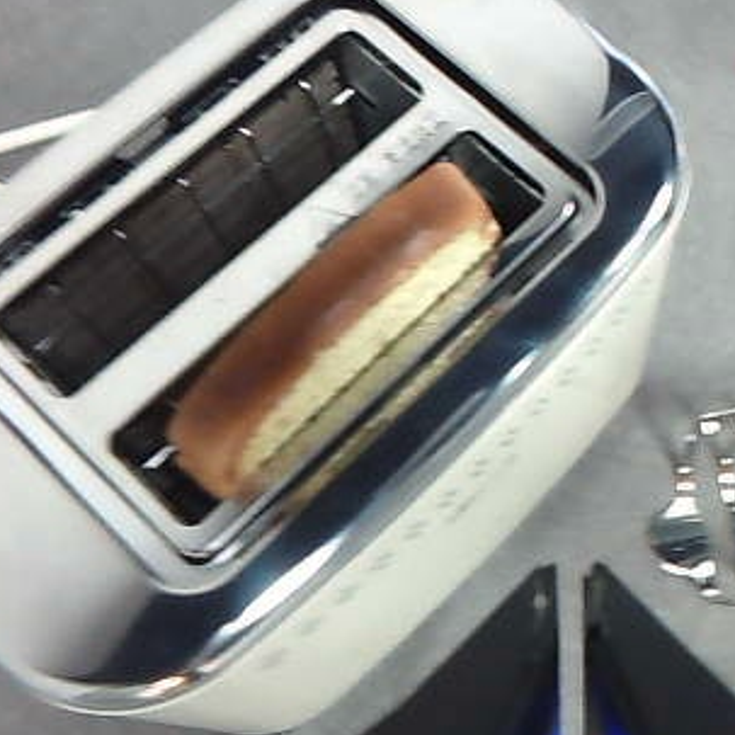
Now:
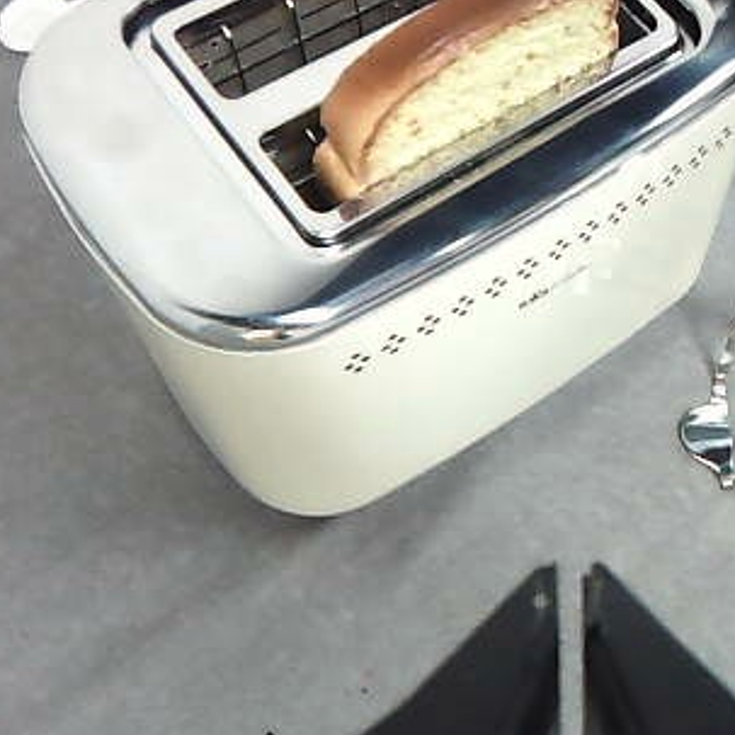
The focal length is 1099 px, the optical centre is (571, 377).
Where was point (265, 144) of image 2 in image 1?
[119, 446]
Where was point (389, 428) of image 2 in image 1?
[333, 665]
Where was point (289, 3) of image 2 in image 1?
[122, 235]
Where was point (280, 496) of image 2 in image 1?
[230, 729]
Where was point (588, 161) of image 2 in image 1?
[493, 388]
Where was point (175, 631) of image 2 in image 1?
out of view
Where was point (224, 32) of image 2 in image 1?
[51, 290]
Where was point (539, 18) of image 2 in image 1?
[411, 276]
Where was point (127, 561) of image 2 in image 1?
out of view
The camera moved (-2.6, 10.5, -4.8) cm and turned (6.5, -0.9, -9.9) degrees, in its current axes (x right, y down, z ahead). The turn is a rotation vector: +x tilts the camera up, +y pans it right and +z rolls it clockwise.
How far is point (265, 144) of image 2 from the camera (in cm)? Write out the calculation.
Same point in image 1: (119, 446)
Lens distortion: small
Corrected for the turn = (119, 446) rotated by (-6.5, 0.9, 9.9) degrees = (119, 493)
Disparity in y = 493 − 144 = 349 px
Pixels from centre = 493 − 377 = 116 px
Depth = (focal length × move down − pixels from centre × move ahead) / disparity = (1099 × 10.5 − 116 × (-4.8)) / 349 = (11539.5 − (-556.8)) / 349 = 12096.3 / 349 = 34.7 cm
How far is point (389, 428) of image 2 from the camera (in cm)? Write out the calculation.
Same point in image 1: (333, 665)
Lens distortion: small
Corrected for the turn = (333, 665) rotated by (-6.5, 0.9, 9.9) degrees = (285, 755)
Disparity in y = 755 − 428 = 327 px
Pixels from centre = 755 − 377 = 378 px
Depth = (focal length × move down − pixels from centre × move ahead) / disparity = (1099 × 10.5 − 378 × (-4.8)) / 327 = (11539.5 − (-1814.4)) / 327 = 13353.9 / 327 = 40.8 cm
